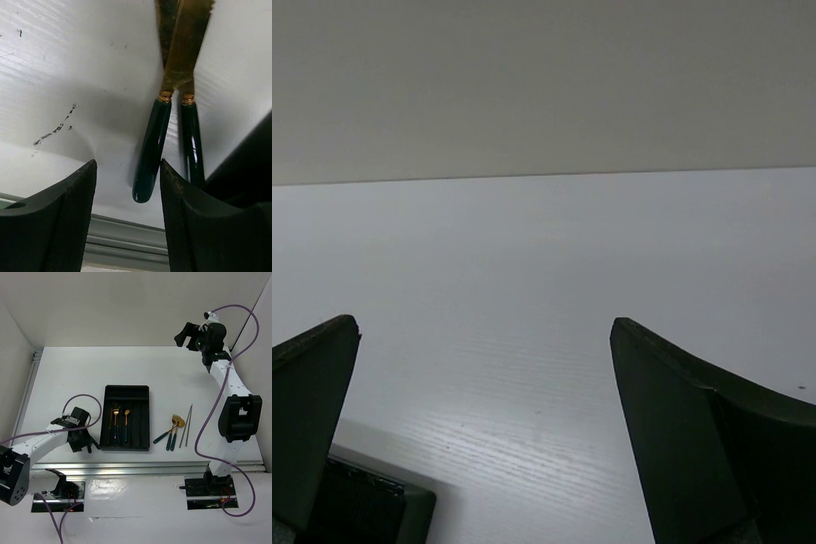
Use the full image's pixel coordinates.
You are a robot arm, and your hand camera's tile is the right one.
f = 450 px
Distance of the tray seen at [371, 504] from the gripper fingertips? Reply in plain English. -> Approximately 299 mm.
